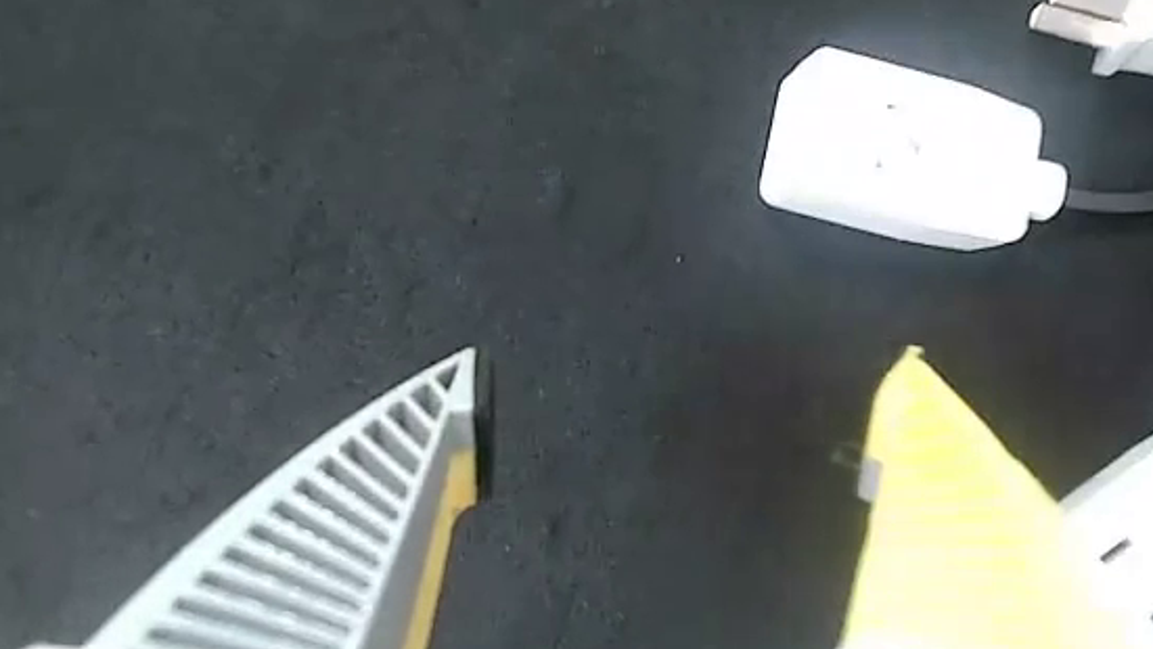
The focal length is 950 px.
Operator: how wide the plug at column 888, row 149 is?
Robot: It's about 0.031 m across.
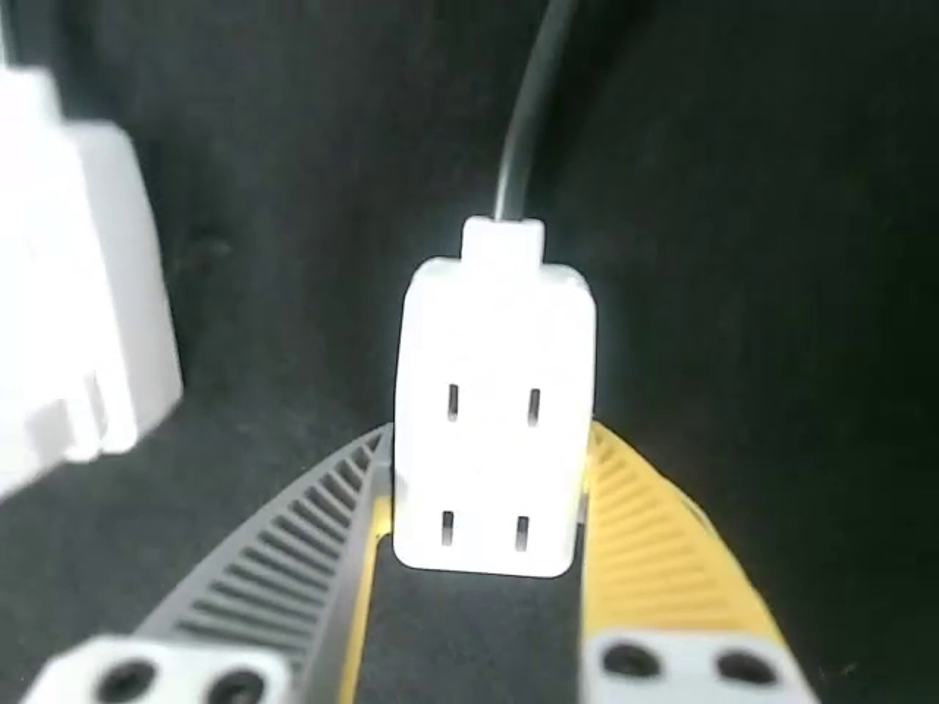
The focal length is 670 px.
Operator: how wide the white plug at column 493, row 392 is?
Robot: It's about 0.030 m across.
